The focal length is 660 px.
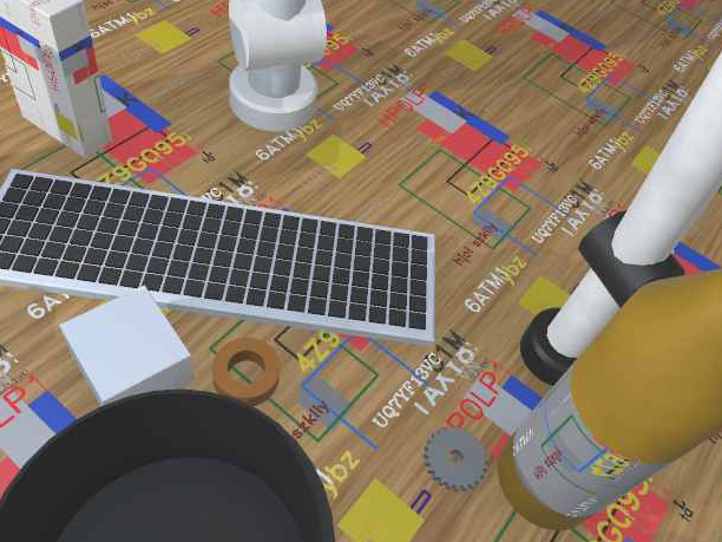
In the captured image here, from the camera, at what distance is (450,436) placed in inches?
22.23

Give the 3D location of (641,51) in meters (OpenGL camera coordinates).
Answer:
(0.417, 0.327, -0.978)

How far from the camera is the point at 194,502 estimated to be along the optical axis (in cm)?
50.5

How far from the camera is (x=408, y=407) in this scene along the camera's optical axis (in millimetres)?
583

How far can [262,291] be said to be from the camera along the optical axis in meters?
0.611

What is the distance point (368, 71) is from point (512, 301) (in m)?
0.373

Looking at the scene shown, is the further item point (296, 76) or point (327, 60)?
point (327, 60)

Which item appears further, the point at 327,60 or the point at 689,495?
the point at 327,60

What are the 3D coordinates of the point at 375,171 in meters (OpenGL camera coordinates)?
(0.017, 0.113, -0.748)

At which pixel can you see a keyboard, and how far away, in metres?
(210, 258), 0.624 metres

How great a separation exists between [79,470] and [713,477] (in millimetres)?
527

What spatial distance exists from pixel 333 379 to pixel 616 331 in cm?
27.3

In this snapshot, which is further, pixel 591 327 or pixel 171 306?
pixel 171 306

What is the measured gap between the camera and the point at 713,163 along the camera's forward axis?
39.2 centimetres

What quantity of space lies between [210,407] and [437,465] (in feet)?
0.666

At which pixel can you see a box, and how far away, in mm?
(128, 348), 525 mm

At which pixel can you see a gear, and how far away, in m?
(451, 469), 0.547 m

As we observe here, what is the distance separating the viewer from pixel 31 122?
0.713 meters

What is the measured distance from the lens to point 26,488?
404 millimetres

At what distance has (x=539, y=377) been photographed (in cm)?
61.3
